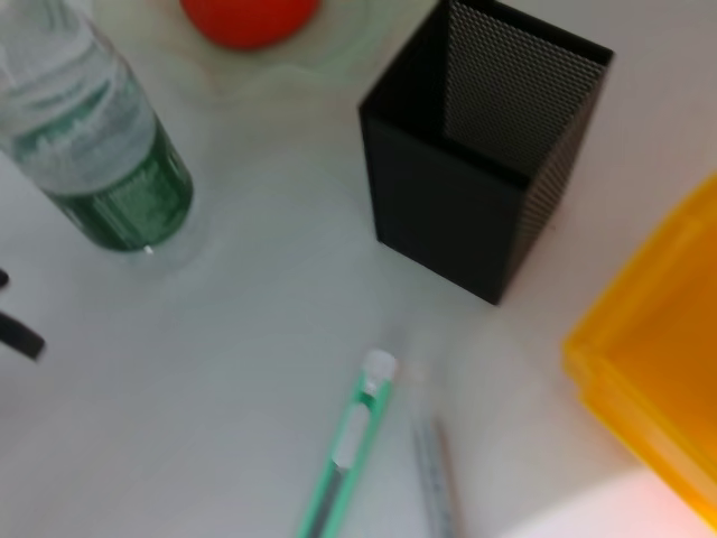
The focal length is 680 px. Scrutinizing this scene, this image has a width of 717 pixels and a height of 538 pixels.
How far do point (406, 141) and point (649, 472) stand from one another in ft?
0.585

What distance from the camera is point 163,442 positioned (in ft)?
1.043

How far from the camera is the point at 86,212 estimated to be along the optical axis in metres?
0.294

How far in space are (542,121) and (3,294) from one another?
0.283 m

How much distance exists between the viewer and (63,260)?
1.189 ft

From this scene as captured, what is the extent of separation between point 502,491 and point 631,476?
5.6cm

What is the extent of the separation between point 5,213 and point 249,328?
158 mm

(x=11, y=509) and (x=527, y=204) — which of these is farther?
(x=11, y=509)

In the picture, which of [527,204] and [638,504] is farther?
[638,504]

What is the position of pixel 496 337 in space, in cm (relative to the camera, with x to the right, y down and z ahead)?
(6.3, 3.3, 32.8)

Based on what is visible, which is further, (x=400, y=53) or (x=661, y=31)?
(x=661, y=31)

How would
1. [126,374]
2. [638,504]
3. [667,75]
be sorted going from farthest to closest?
1. [667,75]
2. [126,374]
3. [638,504]

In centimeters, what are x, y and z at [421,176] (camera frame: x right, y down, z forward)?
(2.2, -3.8, 27.0)

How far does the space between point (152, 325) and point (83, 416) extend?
0.173ft

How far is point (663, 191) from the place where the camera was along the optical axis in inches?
13.98

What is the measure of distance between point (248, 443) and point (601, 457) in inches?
6.24

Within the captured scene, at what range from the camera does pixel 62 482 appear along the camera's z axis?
1.028 ft

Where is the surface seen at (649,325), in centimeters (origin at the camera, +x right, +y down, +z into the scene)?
(13.2, 2.6, 31.9)

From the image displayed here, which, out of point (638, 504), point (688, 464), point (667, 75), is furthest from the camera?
point (667, 75)

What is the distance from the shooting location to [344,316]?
1.109 feet

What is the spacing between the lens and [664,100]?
1.245ft

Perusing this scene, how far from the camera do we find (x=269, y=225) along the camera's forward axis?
36.3 cm

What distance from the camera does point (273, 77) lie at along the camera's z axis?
40.4cm
